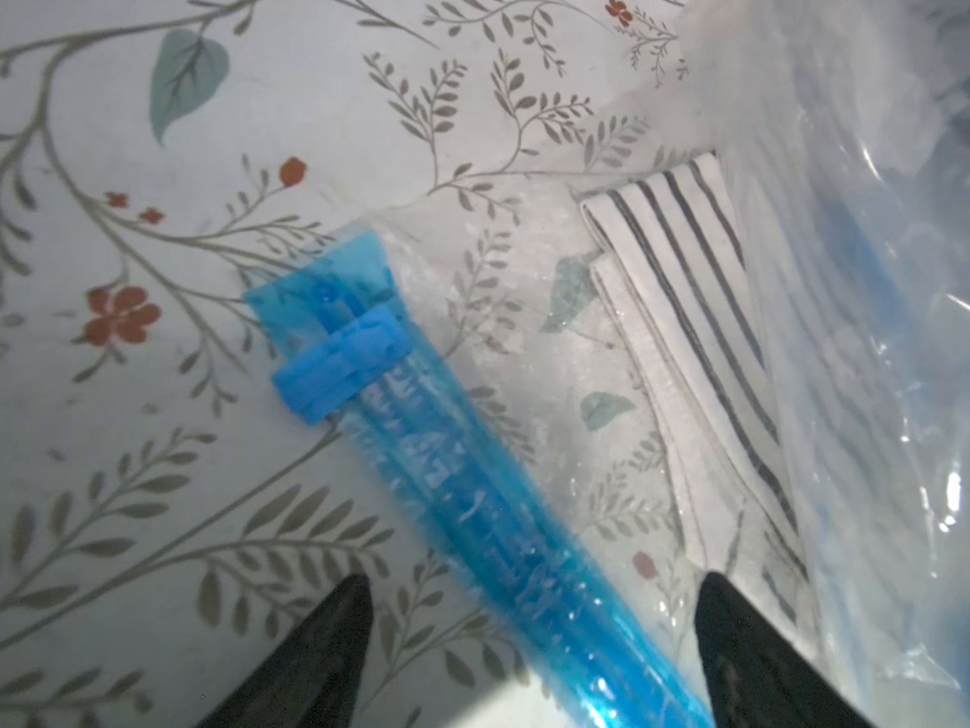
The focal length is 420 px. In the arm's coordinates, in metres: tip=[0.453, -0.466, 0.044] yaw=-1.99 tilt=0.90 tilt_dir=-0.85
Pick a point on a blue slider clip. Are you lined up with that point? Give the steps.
Blue slider clip: pixel (343, 361)
Going straight down, the gripper lands at: (496, 583)
Gap right in the picture ≈ -0.044 m
Gap up in the picture ≈ 0.049 m
Picture right, in the arm's axes = (cos(yaw), sin(yaw)) = (cos(-1.99), sin(-1.99)) = (-0.407, -0.913)
Picture up, in the arm's axes = (-sin(yaw), cos(yaw)) = (0.913, -0.407)
Move = gap right * picture right + gap up * picture up = -0.044 * (-0.407, -0.913) + 0.049 * (0.913, -0.407) = (0.063, 0.020) m
Target = tip + move = (0.453, -0.466) + (0.063, 0.020) = (0.516, -0.446) m
Length of the move = sqrt(0.063^2 + 0.020^2) = 0.066 m
Lined up (within 0.02 m)? 0.066 >= 0.02, so no
